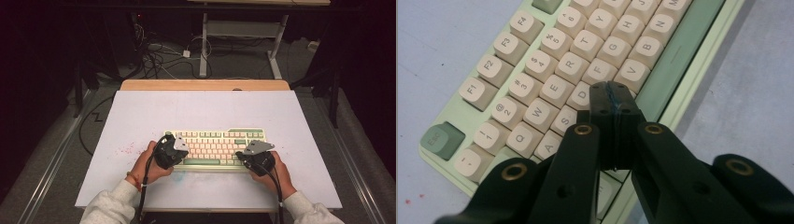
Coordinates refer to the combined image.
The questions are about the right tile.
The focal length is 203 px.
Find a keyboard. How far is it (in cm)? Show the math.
Position in the image: (538, 70)
Opposite edges: (436, 118), (733, 21)
Span in the image = sqrt((733 - 436)**2 + (118 - 21)**2) = 312 px
Real span ~ 21.2 cm
Distance from the camera = focal length * real span / span in the image = 203 * 21.2 / 312 = 13.8 cm
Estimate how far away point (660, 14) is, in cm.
13.2
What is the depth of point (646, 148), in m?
0.07
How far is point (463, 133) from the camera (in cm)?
13.4
